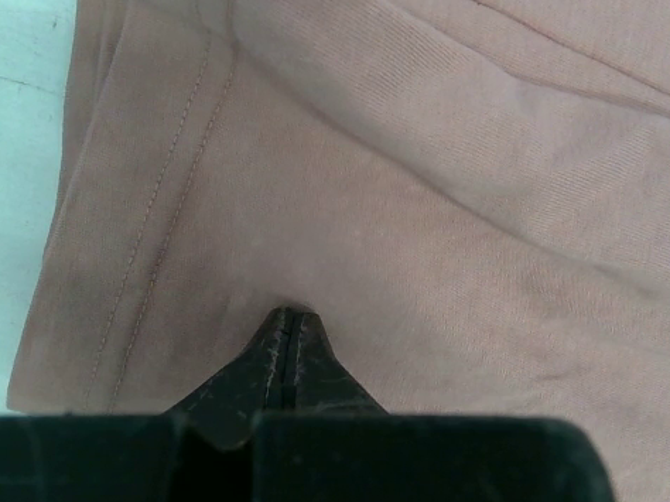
> What distance separates the spot at pixel column 407, row 359 from the camera? Use a full sentence.
From where the picture was taken, the spot at pixel column 407, row 359 is about 5.9 in away.
> Give the depth of the spot at pixel column 154, row 108 relative to the camera. Use a full sentence.
Along the camera's viewing axis, the spot at pixel column 154, row 108 is 5.2 in out.
> The spot at pixel column 60, row 94 is less than 2.3 in from camera, true?
no
> what is distance of the spot at pixel column 554, row 234 to the camera
Use a full sentence.
Measured from the camera, the spot at pixel column 554, row 234 is 5.2 in away.
